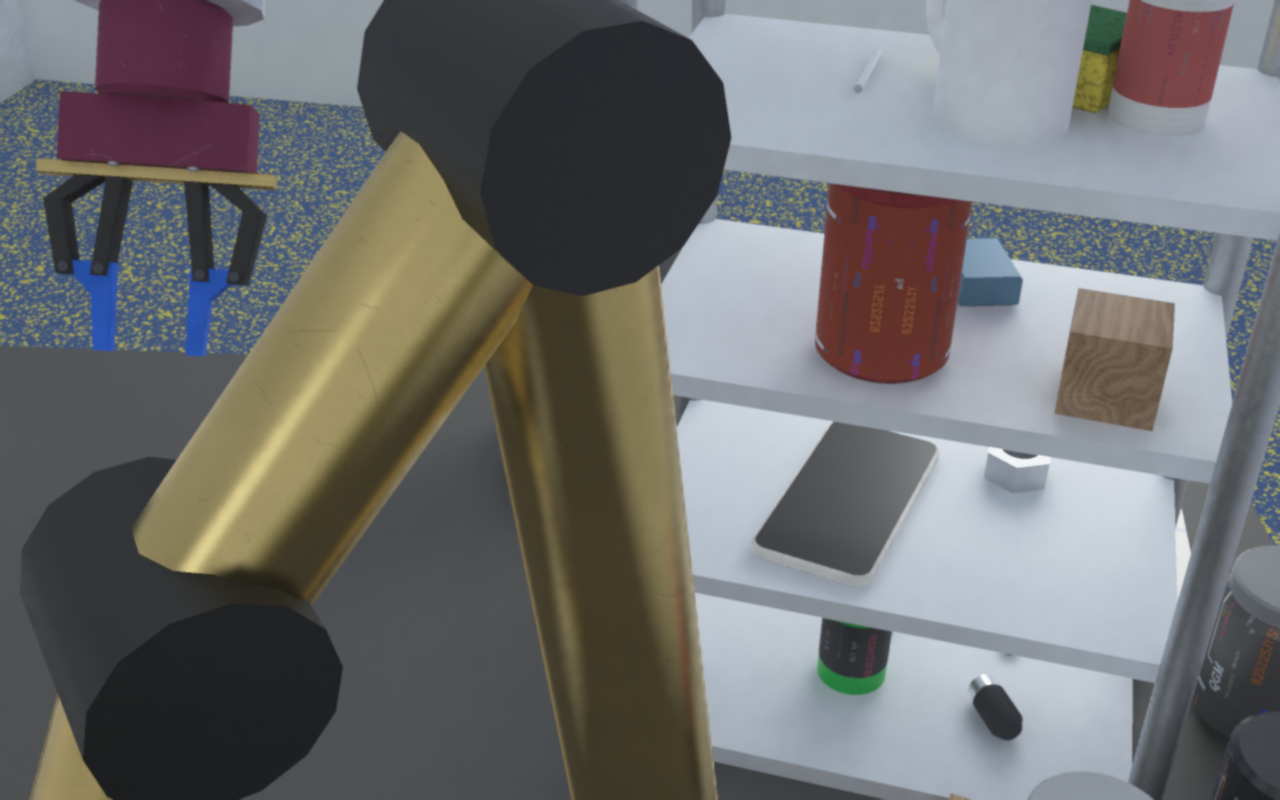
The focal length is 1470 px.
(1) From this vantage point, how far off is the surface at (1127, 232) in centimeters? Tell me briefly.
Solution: Depth: 353.3 cm.
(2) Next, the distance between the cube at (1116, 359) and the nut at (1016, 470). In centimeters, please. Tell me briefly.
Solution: Estimated: 19.8 cm.
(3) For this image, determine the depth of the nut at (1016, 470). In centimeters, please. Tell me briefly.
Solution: 92.5 cm.
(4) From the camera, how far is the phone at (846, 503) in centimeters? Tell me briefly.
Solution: Roughly 90.9 cm from the viewpoint.
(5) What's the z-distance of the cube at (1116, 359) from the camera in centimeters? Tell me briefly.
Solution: Roughly 73.8 cm.
